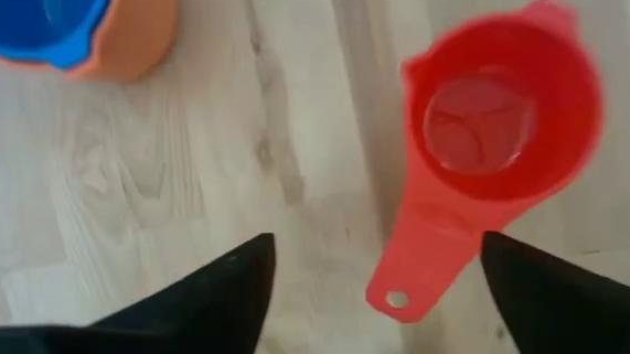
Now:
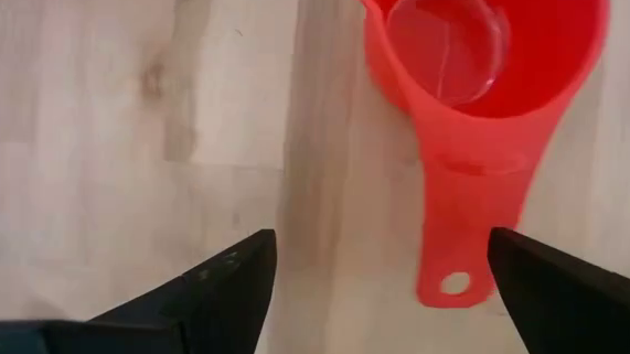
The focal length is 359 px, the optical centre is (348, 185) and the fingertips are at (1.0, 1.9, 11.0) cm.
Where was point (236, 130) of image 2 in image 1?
[329, 169]
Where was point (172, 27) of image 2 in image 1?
[265, 111]
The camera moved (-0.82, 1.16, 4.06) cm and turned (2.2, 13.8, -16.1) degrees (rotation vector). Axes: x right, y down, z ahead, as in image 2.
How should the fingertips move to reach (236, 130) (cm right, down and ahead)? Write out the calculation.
Match in image 1: (329, 169)
Lens distortion: small
Without the rotation = (329, 169) rotated by (-2.2, -13.8, 16.1) degrees = (244, 165)
Parallax in y = 165 - 130 = 35 px
Pixels from centre = 165 - 185 = -20 px
Depth = (focal length * move down - pixels from centre * move ahead) / parallax = (359 * 1.16 - (-20) * 4.06) / 35 = (416.44 - (-81.2)) / 35 = 497.64 / 35 = 14.2 cm
Right of the camera = (x - centre x) * depth / focal length = (236 - 348) * 14.2 / 359 = -4.4 cm
Down from the camera = (y - centre y) * depth / focal length = (130 - 185) * 14.2 / 359 = -2.2 cm
Offset = (right, down, depth) - fingertips = (-4.4, -2.2, 14.2) - (1.0, 1.9, 11.0) = (-5.4, -4.1, 3.2) cm
Between the fingers? no
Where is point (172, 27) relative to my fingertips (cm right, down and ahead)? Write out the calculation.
Match in image 1: (265, 111)
Lens distortion: small
Without the rotation = (265, 111) rotated by (-2.2, -13.8, 16.1) degrees = (194, 85)
Parallax in y = 85 - 27 = 58 px
Pixels from centre = 85 - 185 = -100 px
Depth = (focal length * move down - pixels from centre * move ahead) / parallax = (359 * 1.16 - (-100) * 4.06) / 58 = (416.44 - (-406)) / 58 = 822.44 / 58 = 14.2 cm
Right of the camera: about -7.0 cm
Down from the camera: about -6.4 cm
Offset = (right, down, depth) - fingertips = (-7.0, -6.4, 14.2) - (1.0, 1.9, 11.0) = (-8.0, -8.3, 3.2) cm
Between the fingers? no
